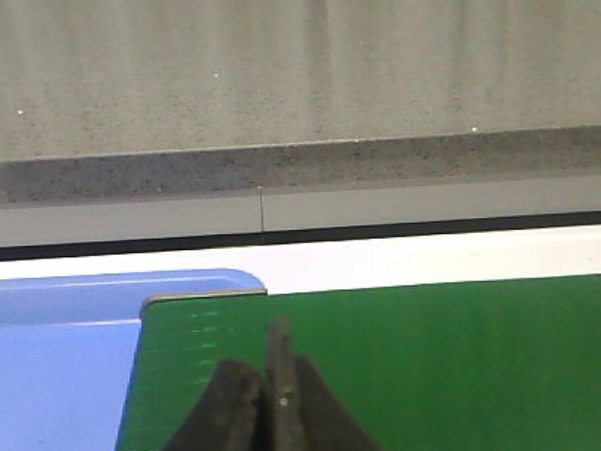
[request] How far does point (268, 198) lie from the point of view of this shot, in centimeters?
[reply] 61.3 cm
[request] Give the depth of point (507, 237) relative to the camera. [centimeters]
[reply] 62.4 cm
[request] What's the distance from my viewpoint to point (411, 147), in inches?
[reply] 23.4 in
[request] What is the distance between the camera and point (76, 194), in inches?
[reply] 23.2 in
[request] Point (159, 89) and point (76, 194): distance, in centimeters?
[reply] 16.8 cm
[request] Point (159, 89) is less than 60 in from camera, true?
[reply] yes
